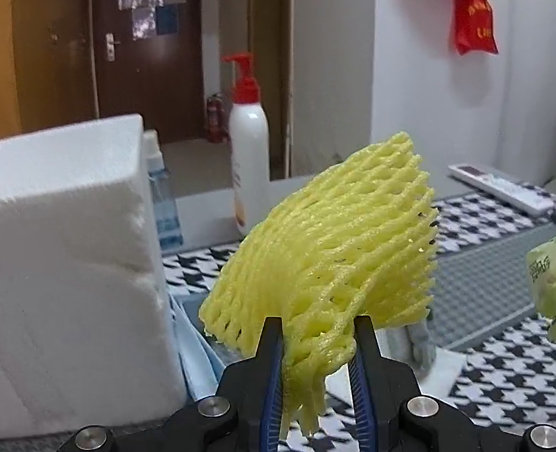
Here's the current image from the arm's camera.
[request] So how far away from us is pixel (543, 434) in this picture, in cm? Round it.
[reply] About 6 cm
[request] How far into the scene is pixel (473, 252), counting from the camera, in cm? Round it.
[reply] About 40 cm
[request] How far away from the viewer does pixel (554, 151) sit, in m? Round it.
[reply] About 1.95 m
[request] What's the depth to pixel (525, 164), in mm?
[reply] About 1894 mm
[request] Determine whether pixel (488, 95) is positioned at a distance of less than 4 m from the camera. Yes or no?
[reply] Yes
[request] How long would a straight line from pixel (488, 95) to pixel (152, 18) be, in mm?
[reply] About 2992 mm
